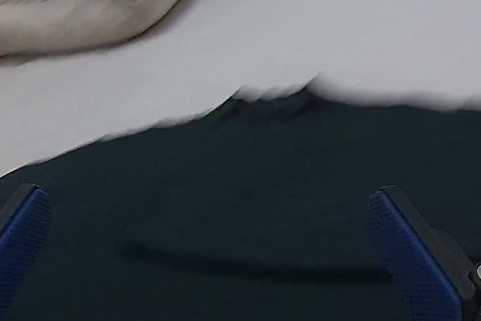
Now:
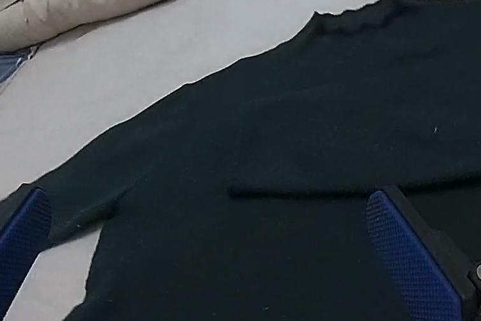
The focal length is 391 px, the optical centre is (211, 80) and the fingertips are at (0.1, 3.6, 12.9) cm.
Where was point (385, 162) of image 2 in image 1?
[283, 244]
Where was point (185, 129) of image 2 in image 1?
[93, 183]
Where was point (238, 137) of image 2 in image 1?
[137, 202]
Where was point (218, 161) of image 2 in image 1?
[124, 220]
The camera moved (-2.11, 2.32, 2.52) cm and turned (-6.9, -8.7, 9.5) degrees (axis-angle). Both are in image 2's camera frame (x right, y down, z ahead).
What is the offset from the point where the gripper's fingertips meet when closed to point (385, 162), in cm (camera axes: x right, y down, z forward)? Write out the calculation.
Same point in image 1: (283, 244)
Lens distortion: too large to triangulate
Depth by eye ≈ 24.9 cm
Right of the camera ≈ 12.1 cm
Down from the camera ≈ 5.7 cm
Offset = (right, down, depth) - fingertips = (12.1, 5.7, 24.9) - (0.1, 3.6, 12.9) = (12.0, 2.1, 12.0) cm
Between the fingers? no
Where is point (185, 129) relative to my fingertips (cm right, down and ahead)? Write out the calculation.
Same point in image 1: (93, 183)
Lens distortion: too large to triangulate
Depth by eye ≈ 39.6 cm
Right of the camera = (x - centre x) × depth / focal length = (185 - 211) × 39.6 / 391 = -2.6 cm
Down from the camera = (y - centre y) × depth / focal length = (129 - 80) × 39.6 / 391 = 5.0 cm
Offset = (right, down, depth) - fingertips = (-2.6, 5.0, 39.6) - (0.1, 3.6, 12.9) = (-2.7, 1.4, 26.7) cm
Between the fingers? no
